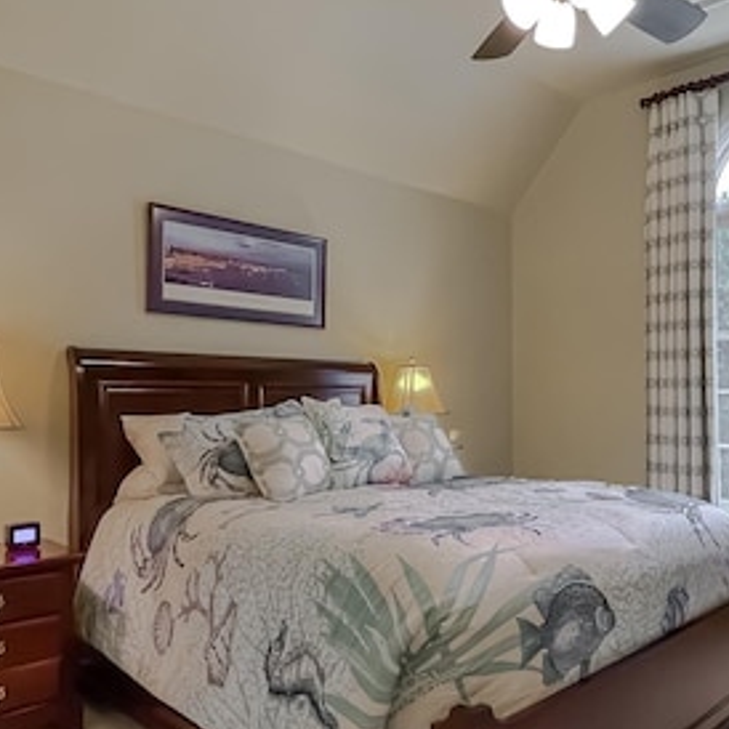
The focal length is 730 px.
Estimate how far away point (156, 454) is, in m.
3.08
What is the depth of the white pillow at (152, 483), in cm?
304.1
